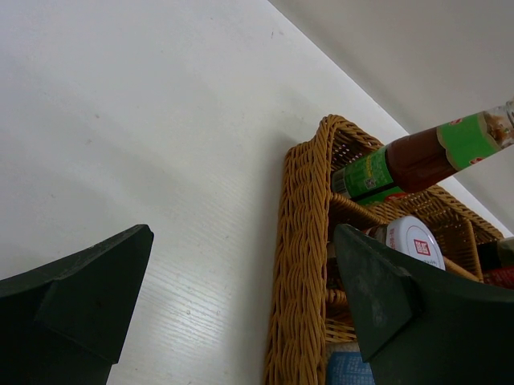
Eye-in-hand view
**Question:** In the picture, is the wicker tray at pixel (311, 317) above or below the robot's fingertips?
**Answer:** below

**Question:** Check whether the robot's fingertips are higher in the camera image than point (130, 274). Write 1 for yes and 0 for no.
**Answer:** 1

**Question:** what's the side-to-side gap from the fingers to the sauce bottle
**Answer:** 14.8 centimeters to the right

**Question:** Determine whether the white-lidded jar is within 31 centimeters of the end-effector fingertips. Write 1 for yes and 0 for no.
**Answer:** 1

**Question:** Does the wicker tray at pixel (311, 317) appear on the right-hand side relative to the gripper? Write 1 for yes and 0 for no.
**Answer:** 1

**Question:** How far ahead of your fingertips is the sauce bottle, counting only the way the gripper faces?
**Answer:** 10.9 centimeters

